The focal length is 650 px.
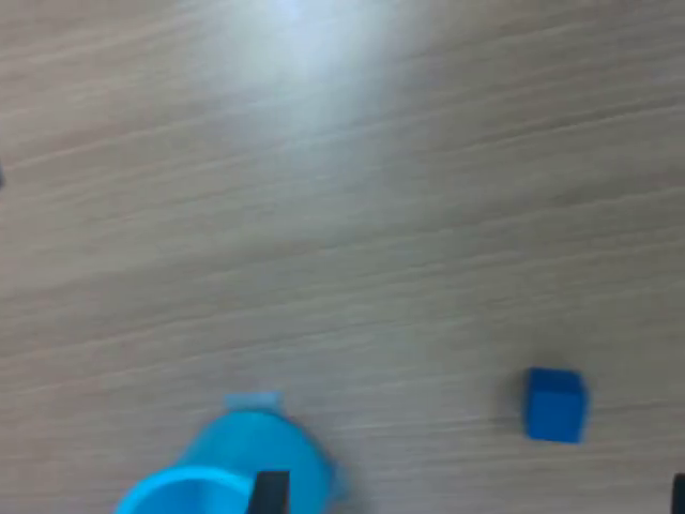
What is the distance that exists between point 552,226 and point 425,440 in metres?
0.132

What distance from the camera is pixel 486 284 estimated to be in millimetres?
327

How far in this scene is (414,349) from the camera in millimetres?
342

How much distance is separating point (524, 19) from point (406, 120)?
0.068 meters

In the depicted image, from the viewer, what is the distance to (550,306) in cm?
32.4

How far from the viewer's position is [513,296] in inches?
12.83

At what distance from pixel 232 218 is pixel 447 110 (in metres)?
0.122

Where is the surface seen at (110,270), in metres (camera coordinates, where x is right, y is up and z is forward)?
(-0.127, -0.006, 0.362)

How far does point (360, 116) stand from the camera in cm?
31.8

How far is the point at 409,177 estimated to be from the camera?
32.1cm

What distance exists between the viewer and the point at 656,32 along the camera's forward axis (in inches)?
11.30

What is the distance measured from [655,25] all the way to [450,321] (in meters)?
0.163

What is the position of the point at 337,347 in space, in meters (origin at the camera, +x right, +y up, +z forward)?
(-0.002, -0.047, 0.349)

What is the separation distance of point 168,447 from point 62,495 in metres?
0.081

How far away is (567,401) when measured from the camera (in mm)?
306

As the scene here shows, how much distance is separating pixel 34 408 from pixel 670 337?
0.352 meters

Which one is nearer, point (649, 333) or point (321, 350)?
point (649, 333)

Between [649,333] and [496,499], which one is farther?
[496,499]

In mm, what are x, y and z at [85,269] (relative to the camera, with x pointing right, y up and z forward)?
(-142, -6, 365)

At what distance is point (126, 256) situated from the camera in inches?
14.11
